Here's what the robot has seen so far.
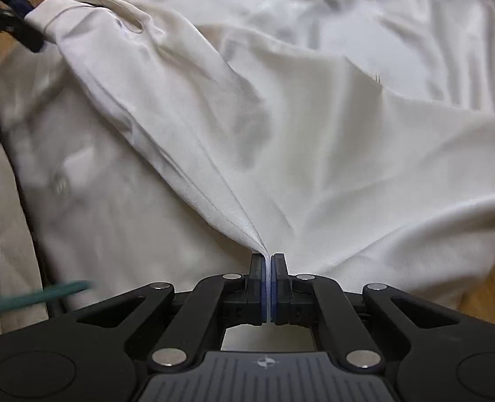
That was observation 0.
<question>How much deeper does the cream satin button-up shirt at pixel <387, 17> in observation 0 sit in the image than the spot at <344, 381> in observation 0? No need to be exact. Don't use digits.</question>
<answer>Seventeen centimetres</answer>
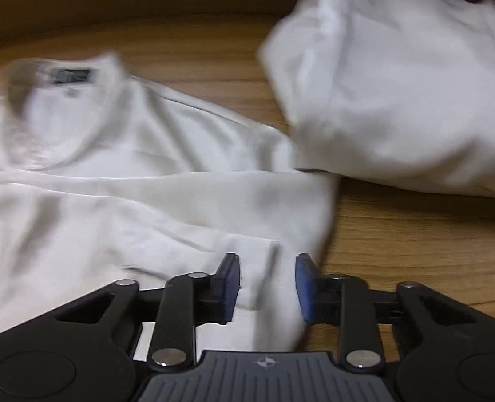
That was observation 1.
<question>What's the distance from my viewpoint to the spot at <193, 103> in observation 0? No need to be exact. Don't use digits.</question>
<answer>Eighteen centimetres</answer>
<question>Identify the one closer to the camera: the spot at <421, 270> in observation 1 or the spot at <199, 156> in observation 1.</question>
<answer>The spot at <421, 270> in observation 1</answer>
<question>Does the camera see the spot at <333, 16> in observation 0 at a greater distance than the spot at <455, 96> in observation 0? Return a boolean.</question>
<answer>True</answer>
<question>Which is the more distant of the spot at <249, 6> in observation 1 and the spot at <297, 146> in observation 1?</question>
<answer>The spot at <249, 6> in observation 1</answer>
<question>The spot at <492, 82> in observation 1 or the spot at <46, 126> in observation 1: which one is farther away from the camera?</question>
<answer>The spot at <46, 126> in observation 1</answer>
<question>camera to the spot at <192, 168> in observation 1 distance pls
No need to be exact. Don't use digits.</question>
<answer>Twenty-two centimetres</answer>
